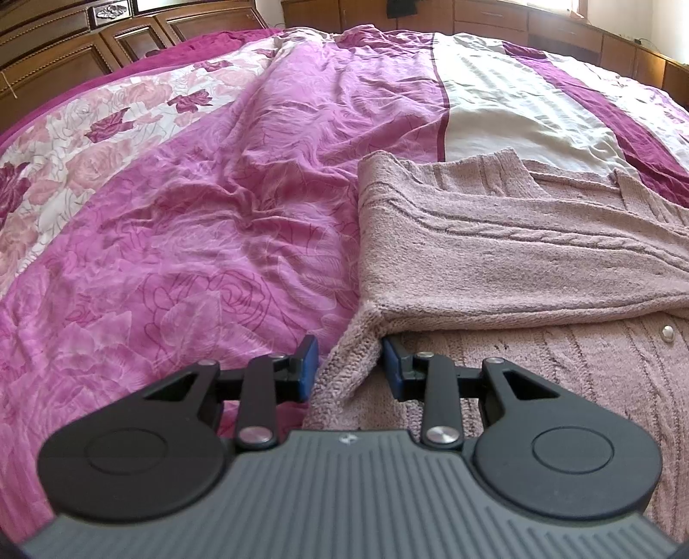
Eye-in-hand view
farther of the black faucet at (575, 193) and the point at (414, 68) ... not in the image
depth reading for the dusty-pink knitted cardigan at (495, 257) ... 7.7 inches
